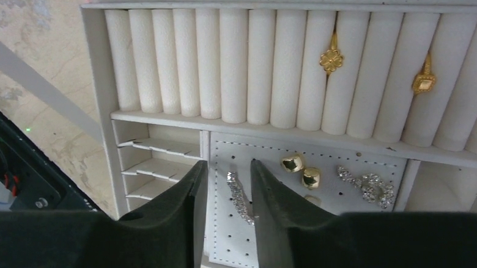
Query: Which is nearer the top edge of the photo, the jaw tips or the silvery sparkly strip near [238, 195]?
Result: The jaw tips are nearer the top of the photo than the silvery sparkly strip near [238, 195].
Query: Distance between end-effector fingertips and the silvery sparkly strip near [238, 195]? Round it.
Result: From the end effector fingertips to the silvery sparkly strip near [238, 195] it is 1 inch.
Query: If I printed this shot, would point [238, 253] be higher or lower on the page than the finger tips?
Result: In the shot, point [238, 253] appears lower than the finger tips.
